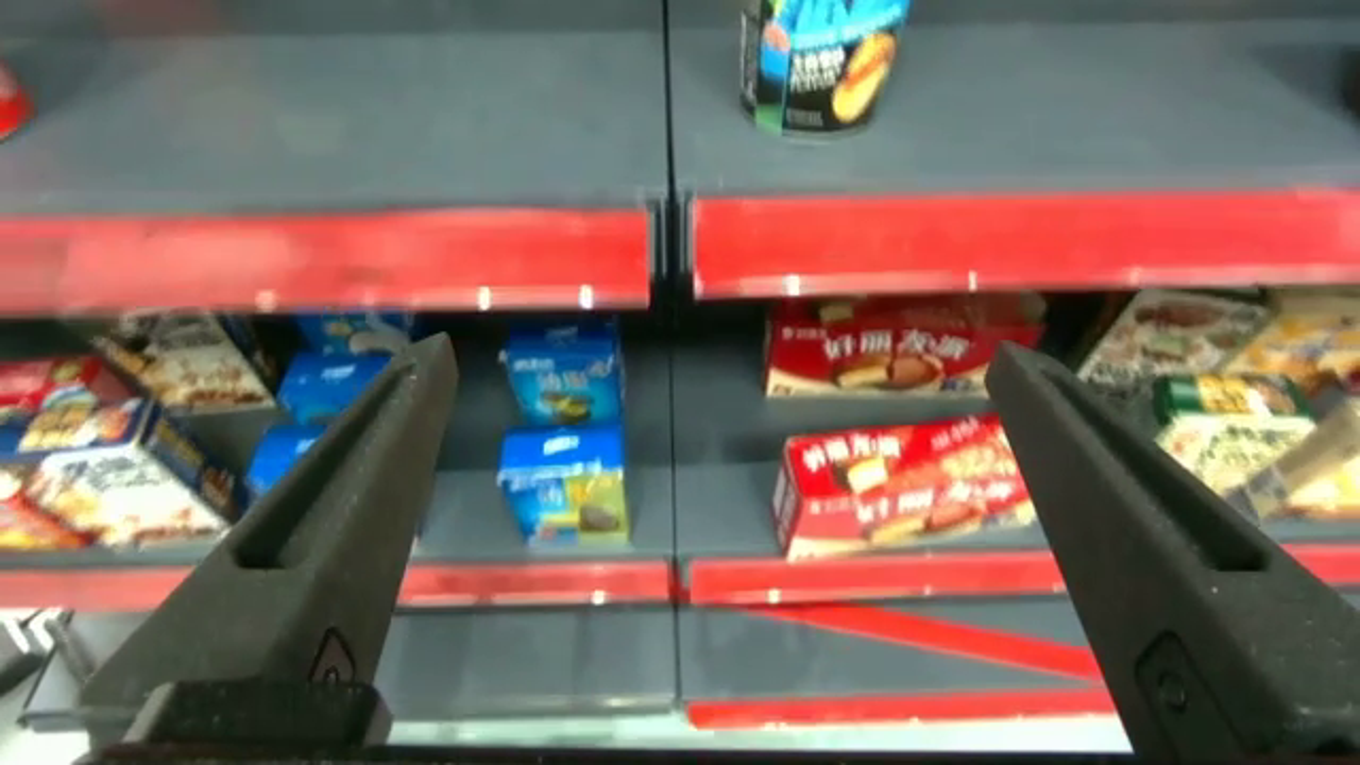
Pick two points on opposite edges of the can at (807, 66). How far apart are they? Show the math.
Actual size ≈ 6.4 cm
Opposite edges: (742, 66), (889, 66)
Size in the image = 889 - 742 = 147 px
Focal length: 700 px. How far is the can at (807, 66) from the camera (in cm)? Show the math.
Depth = focal length × actual size / size in the image = 700 × 6.4 / 147 = 30.5 cm
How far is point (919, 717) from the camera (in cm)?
101.7
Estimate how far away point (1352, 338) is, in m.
0.635
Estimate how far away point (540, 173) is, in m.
0.312
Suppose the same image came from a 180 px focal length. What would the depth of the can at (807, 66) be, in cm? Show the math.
Depth = focal length × actual size / size in the image = 180 × 6.4 / 147 = 7.8 cm
